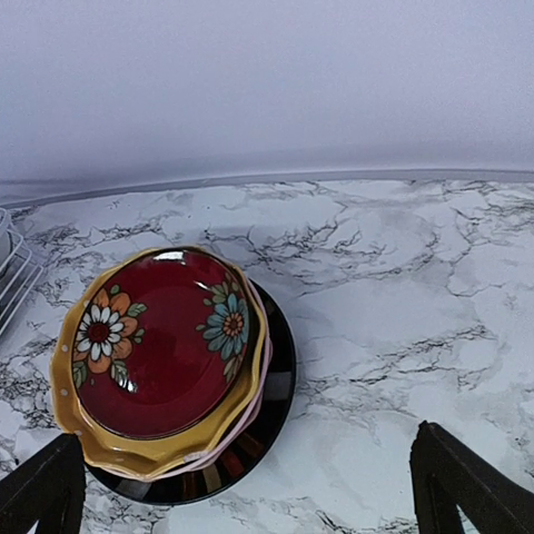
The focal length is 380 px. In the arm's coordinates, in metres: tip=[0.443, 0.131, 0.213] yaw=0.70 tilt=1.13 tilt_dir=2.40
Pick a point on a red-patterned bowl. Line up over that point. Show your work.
Red-patterned bowl: at (165, 334)
Spot straight below the gripper: (321, 490)
Error right in the image ≈ -0.105 m
Error up in the image ≈ 0.119 m
Image right, in the arm's axes = (cos(yaw), sin(yaw)) = (cos(0.70), sin(0.70)) = (0.765, 0.644)
Image up, in the arm's axes = (-sin(yaw), cos(yaw)) = (-0.644, 0.765)
Move = error right × image right + error up × image up = -0.105 × (0.765, 0.644) + 0.119 × (-0.644, 0.765) = (-0.157, 0.023) m
New position = tip + move = (0.443, 0.131) + (-0.157, 0.023) = (0.286, 0.154) m
Length of the move = √((-0.157)² + 0.023²) = 0.159 m
Already lined up (within 0.02 m)? 0.159 ≥ 0.02, so no
